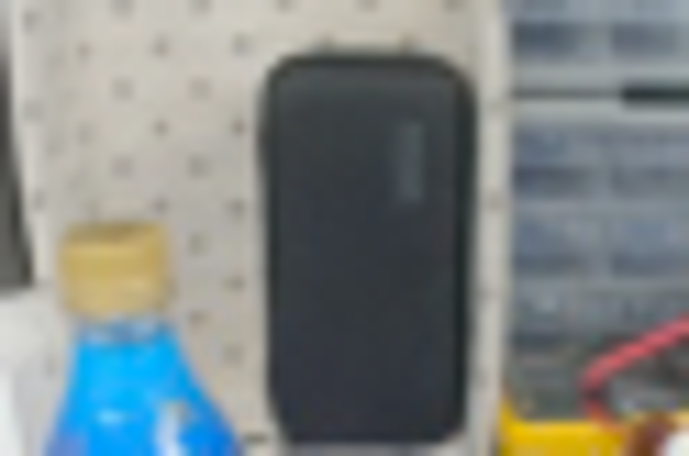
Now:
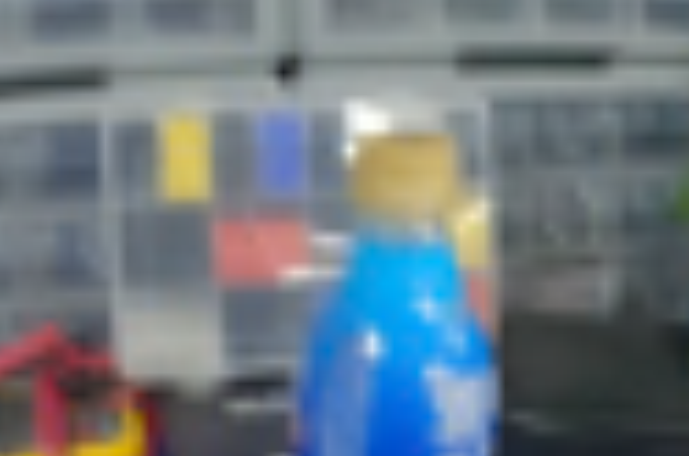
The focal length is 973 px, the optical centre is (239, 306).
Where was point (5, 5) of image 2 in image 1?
out of view
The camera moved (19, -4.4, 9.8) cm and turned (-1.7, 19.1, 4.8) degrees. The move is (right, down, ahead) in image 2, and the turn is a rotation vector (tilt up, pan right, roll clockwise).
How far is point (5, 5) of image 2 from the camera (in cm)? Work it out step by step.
In image 1: out of view, so can't triangulate
Depth ≈ 46.2 cm
